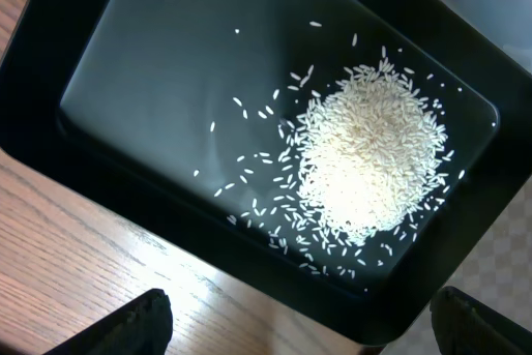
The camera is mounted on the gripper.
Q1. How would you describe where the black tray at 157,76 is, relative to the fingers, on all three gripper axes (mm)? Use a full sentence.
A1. Using the gripper's own axes, the move from the fingertips to the black tray at 157,76 is 86 millimeters to the left, 43 millimeters up and 142 millimeters forward.

